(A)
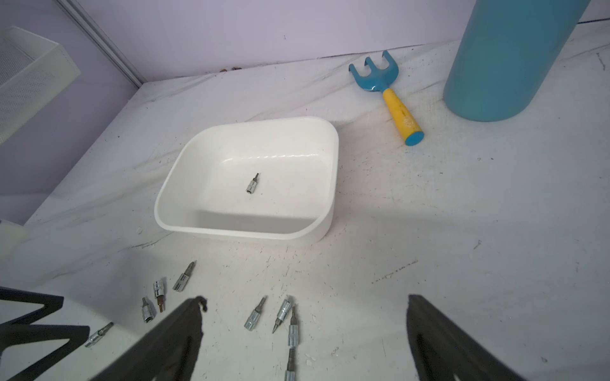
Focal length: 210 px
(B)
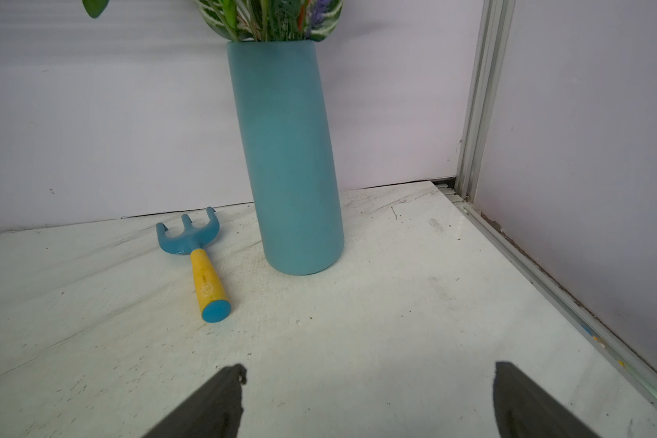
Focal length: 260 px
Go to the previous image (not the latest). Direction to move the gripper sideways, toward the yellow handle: right.
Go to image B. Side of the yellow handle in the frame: left.
